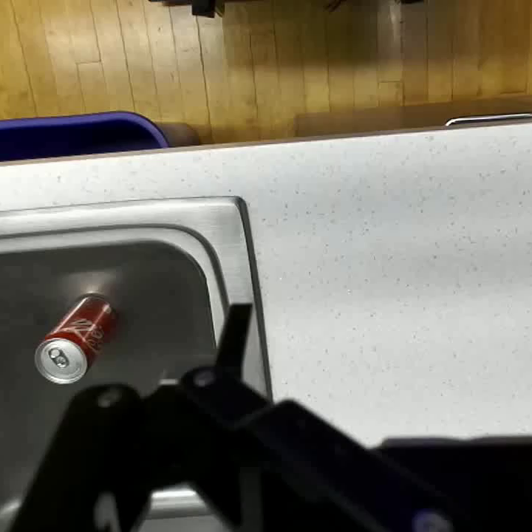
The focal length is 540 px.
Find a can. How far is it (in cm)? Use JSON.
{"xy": [72, 344], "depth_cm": 55.8}
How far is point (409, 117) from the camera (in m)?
1.210
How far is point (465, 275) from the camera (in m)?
0.515
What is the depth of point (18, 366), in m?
0.666
